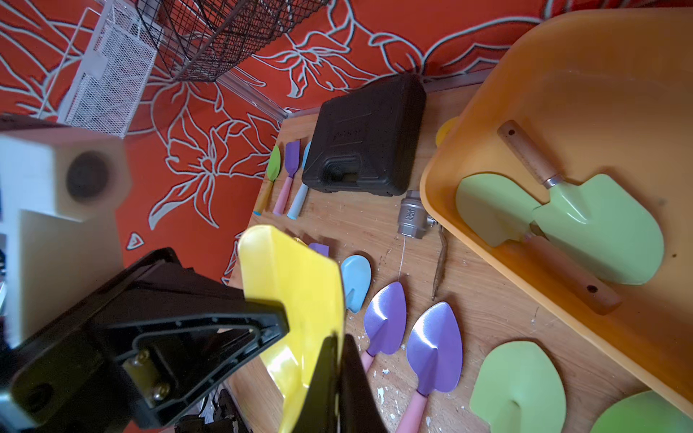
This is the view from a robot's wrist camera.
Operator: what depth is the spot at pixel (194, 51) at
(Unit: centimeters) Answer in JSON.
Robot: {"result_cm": 63.2}
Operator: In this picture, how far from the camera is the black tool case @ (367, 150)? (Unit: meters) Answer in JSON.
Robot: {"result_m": 0.415}
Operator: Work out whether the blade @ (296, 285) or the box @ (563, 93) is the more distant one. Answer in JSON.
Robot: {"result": "box"}
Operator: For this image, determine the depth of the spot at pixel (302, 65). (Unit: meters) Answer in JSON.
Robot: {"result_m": 0.561}
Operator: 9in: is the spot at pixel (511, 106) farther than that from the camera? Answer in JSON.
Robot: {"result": true}
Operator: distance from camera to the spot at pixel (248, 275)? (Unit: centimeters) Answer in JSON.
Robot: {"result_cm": 12.4}
